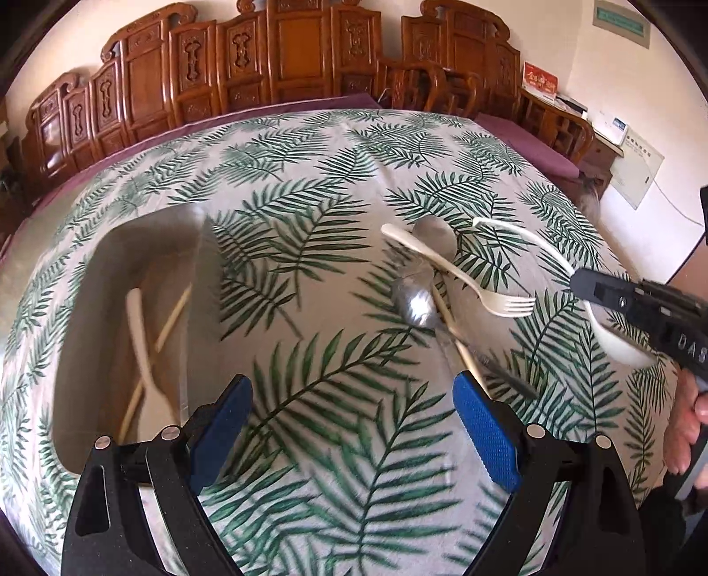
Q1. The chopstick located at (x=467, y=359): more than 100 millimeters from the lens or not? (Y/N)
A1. Y

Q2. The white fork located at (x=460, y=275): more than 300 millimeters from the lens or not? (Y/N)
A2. N

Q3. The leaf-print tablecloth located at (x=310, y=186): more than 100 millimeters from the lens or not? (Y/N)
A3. Y

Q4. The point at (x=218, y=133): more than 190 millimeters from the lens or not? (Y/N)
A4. Y

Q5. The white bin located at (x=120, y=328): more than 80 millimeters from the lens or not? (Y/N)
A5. Y

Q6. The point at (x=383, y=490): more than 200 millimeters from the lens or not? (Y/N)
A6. N

